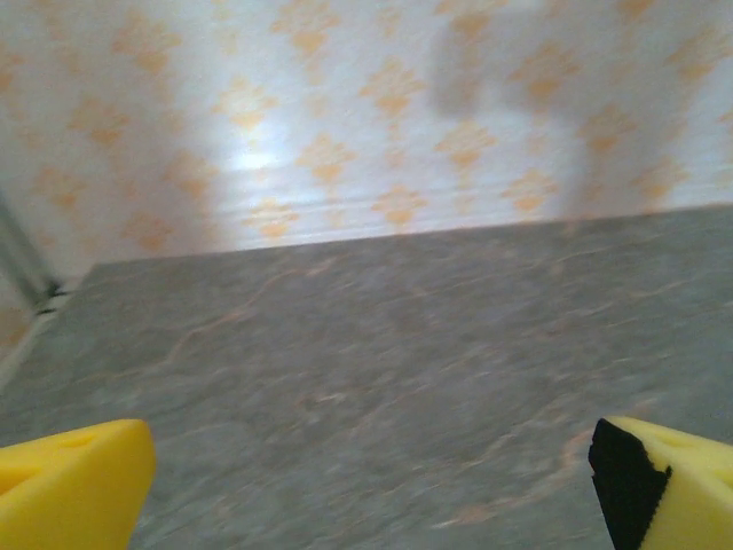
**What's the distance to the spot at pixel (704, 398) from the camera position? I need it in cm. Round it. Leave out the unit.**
31

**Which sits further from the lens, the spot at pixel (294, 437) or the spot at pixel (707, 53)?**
spot at pixel (707, 53)

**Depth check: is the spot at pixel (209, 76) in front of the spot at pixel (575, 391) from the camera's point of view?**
no

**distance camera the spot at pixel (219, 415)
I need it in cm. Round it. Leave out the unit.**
34

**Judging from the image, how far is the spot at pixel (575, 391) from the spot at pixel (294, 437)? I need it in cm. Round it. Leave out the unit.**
21

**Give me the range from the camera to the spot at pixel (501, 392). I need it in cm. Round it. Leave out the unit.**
33

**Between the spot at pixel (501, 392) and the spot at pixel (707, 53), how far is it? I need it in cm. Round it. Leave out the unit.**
37

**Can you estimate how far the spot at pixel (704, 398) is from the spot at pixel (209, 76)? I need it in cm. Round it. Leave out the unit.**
48

